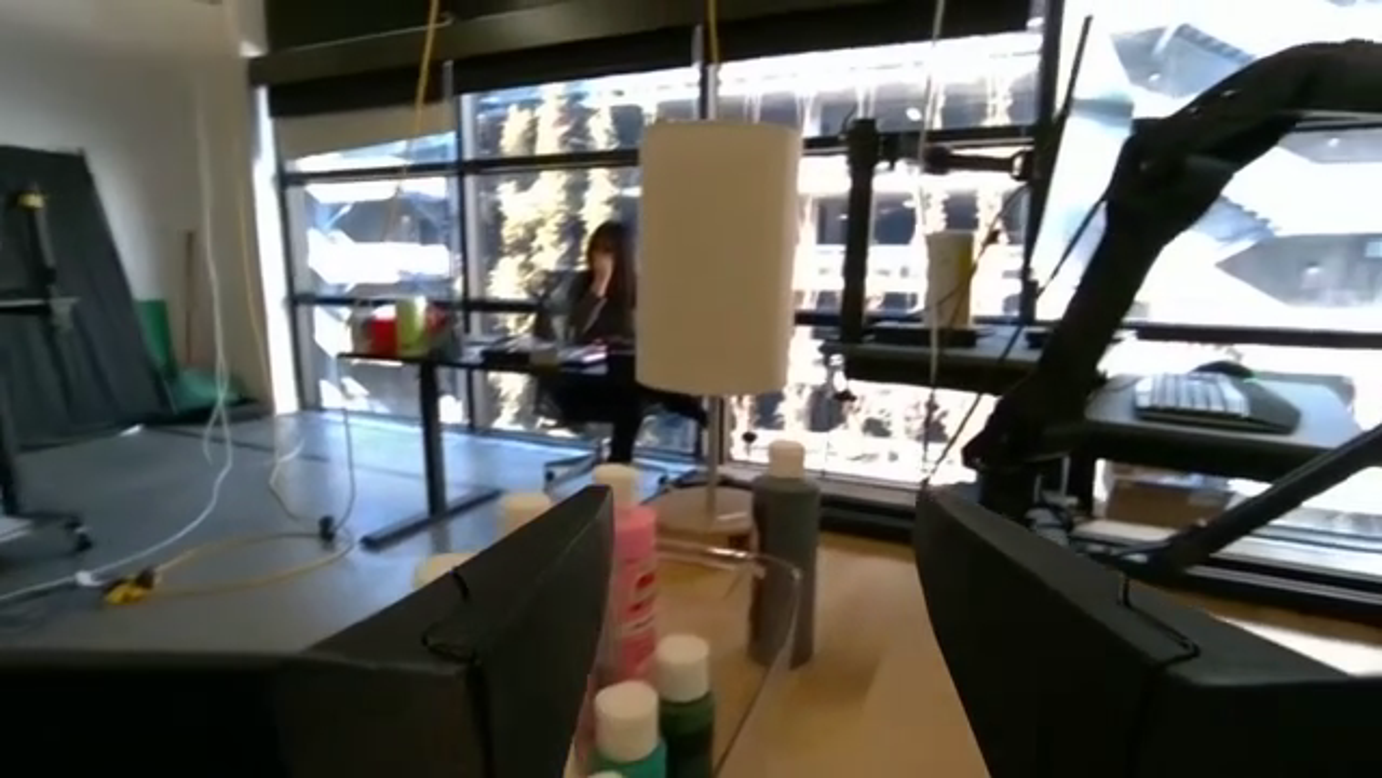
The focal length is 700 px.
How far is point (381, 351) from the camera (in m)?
2.518
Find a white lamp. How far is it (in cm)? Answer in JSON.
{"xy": [717, 208], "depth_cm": 62.2}
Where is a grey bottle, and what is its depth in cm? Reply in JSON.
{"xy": [784, 489], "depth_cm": 48.7}
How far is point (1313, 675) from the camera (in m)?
0.054
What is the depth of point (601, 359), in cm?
223.8
